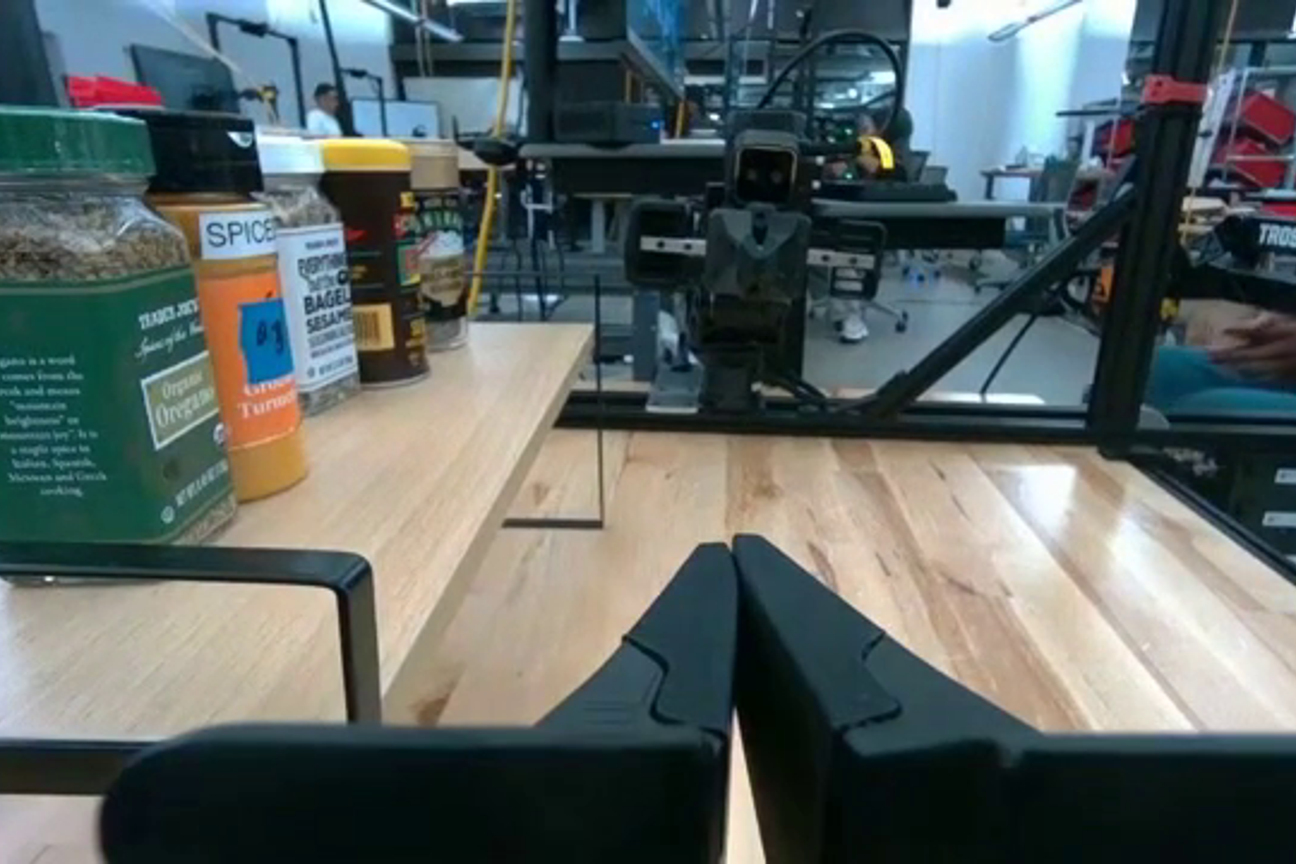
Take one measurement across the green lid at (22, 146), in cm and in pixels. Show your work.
Physical span ≈ 1.3 cm
Edges: (22, 109), (22, 174)
Span in the image = 174 − 109 = 65 px
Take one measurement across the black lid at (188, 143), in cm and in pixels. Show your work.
Physical span ≈ 2.0 cm
Edges: (188, 111), (188, 190)
Span in the image = 190 − 111 = 79 px
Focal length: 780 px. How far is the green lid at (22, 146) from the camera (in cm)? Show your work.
Depth = focal length × physical span ÷ span in the image = 780 × 1.3 ÷ 65 = 15.6 cm
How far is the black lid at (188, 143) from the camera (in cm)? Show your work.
Depth = focal length × physical span ÷ span in the image = 780 × 2.0 ÷ 79 = 19.7 cm
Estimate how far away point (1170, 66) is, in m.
0.639
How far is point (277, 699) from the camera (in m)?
0.153
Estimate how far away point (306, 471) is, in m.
0.257
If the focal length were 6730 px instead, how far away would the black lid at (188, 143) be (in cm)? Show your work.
Depth = focal length × physical span ÷ span in the image = 6730 × 2.0 ÷ 79 = 170.4 cm
